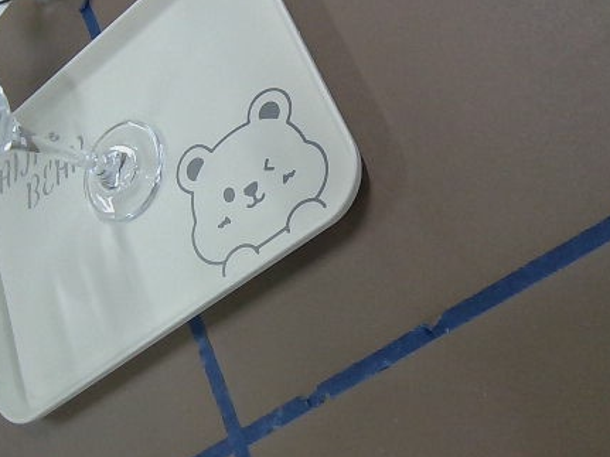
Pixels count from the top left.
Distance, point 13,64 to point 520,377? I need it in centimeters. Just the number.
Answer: 45.6
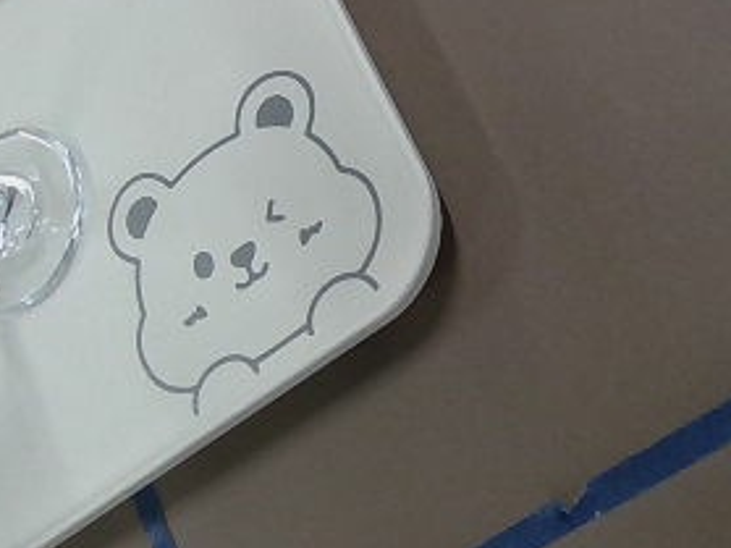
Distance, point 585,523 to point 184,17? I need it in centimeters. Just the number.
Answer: 22.7
